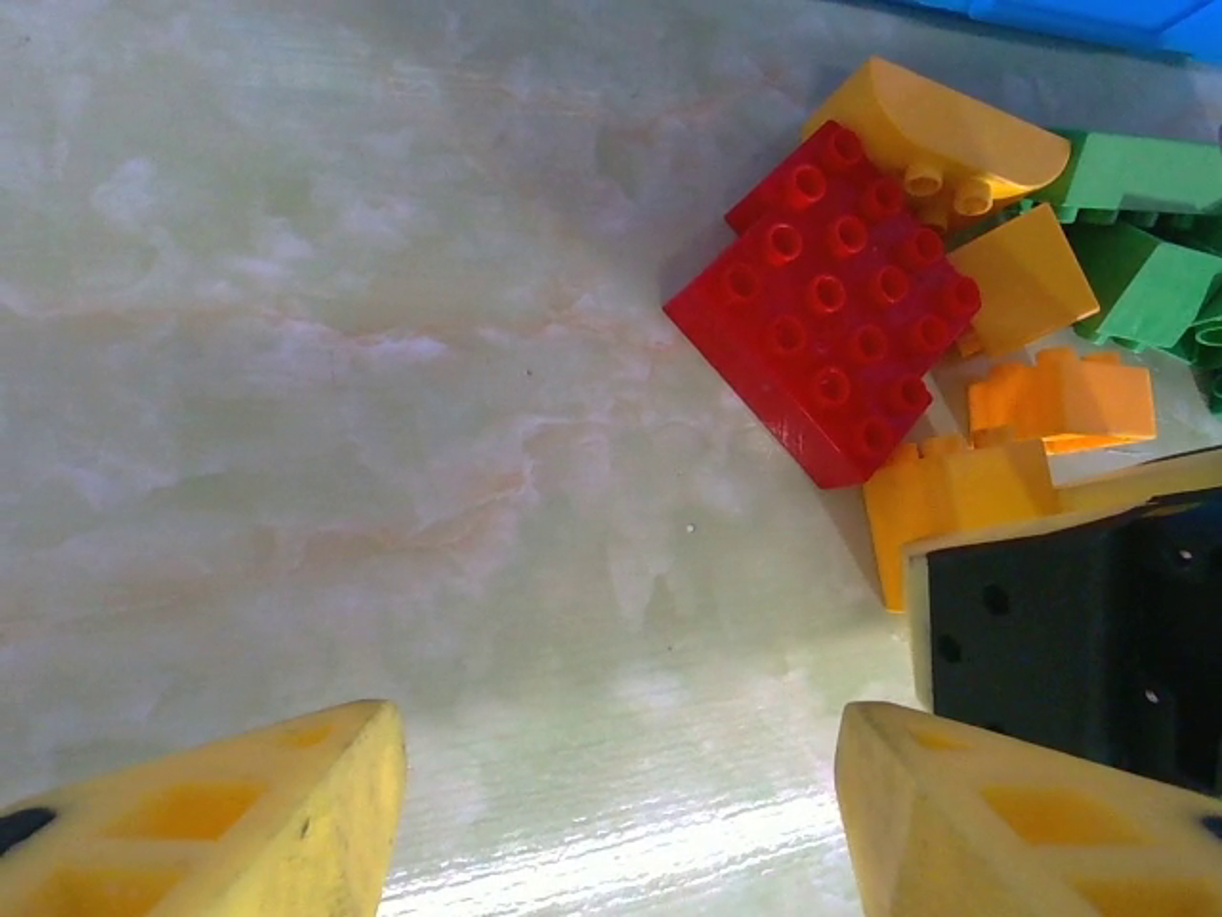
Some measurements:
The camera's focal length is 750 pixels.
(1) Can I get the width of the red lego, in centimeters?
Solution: Maybe 6.3 cm.
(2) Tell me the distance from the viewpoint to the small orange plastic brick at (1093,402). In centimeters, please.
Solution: 18.9 cm from the camera.
